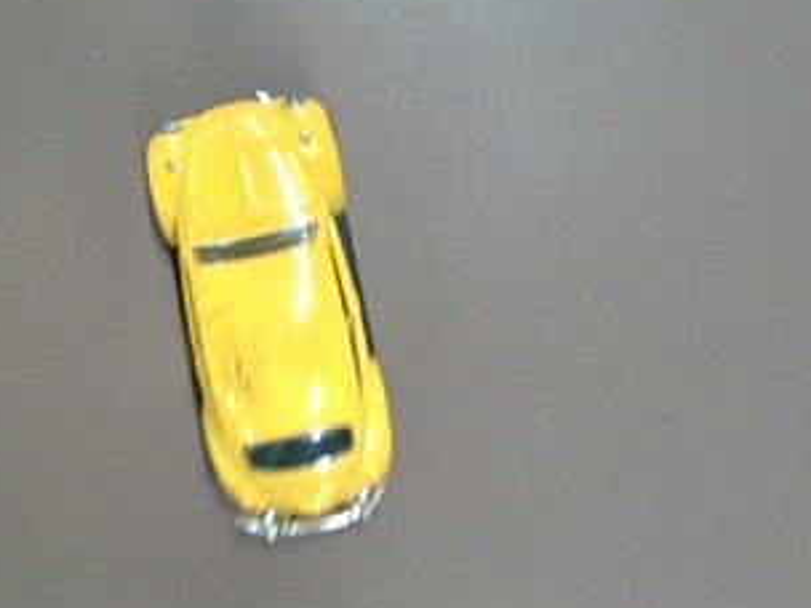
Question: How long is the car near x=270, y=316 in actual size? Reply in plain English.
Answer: Around 10.5 centimeters, longest side.

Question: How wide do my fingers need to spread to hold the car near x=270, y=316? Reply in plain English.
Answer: Roughly 4.2 centimeters.

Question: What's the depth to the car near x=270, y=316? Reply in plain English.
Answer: 23.7 centimeters, roughly.

